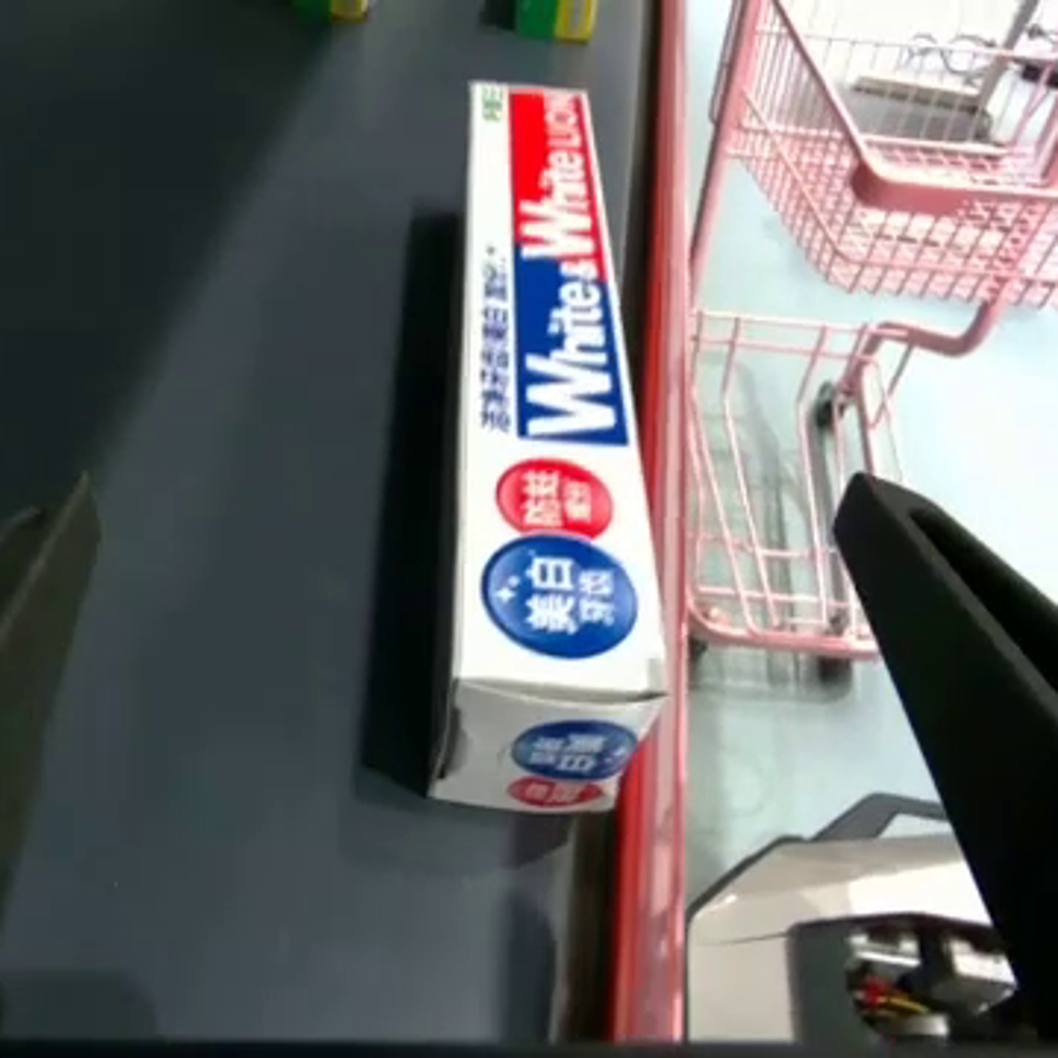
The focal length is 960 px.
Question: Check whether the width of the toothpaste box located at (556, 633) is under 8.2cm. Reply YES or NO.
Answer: YES

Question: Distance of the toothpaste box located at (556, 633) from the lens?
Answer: around 16.3cm

